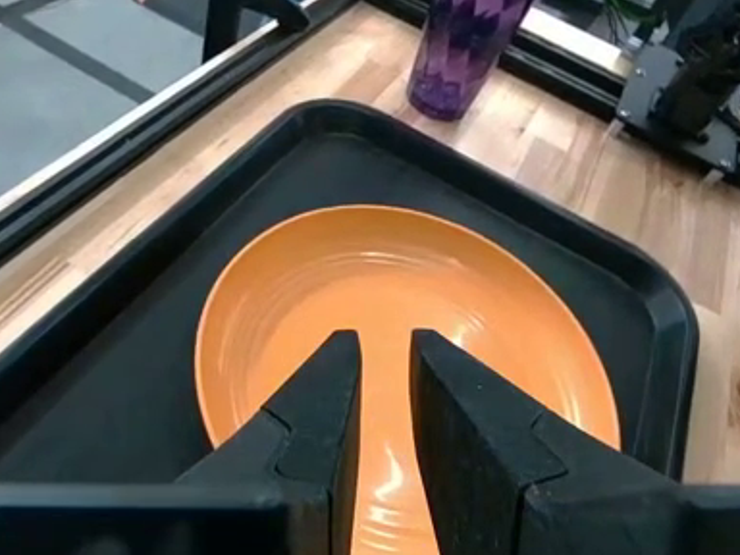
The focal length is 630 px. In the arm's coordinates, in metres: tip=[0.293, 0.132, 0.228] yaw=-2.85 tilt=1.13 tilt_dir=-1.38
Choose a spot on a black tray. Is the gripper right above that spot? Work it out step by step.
Black tray: at (74, 413)
Spot straight below the gripper: below the picture
Error right in the picture ≈ -0.103 m
Error up in the picture ≈ 0.103 m
Picture right, in the arm's axes = (cos(yaw), sin(yaw)) = (cos(-2.85), sin(-2.85)) = (-0.958, -0.287)
Picture up, in the arm's axes = (-sin(yaw), cos(yaw)) = (0.287, -0.958)
Move = error right × picture right + error up × picture up = -0.103 × (-0.958, -0.287) + 0.103 × (0.287, -0.958) = (0.128, -0.069) m
Goal = tip + move = (0.293, 0.132) + (0.128, -0.069) = (0.421, 0.063) m
Distance to move = √(0.128² + (-0.069)²) = 0.145 m
Lined up (within 0.02 m)? 0.145 ≥ 0.02, so no
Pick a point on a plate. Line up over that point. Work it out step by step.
Plate: at (382, 272)
Spot straight below the gripper: below the picture
Error right in the picture ≈ 0.069 m
Error up in the picture ≈ 0.226 m
Picture right, in the arm's axes = (cos(yaw), sin(yaw)) = (cos(-2.85), sin(-2.85)) = (-0.958, -0.287)
Picture up, in the arm's axes = (-sin(yaw), cos(yaw)) = (0.287, -0.958)
Move = error right × picture right + error up × picture up = 0.069 × (-0.958, -0.287) + 0.226 × (0.287, -0.958) = (-0.001, -0.236) m
Goal = tip + move = (0.293, 0.132) + (-0.001, -0.236) = (0.292, -0.104) m
Distance to move = √((-0.001)² + (-0.236)²) = 0.236 m
Lined up before moving (within 0.02 m)? 0.236 ≥ 0.02, so no
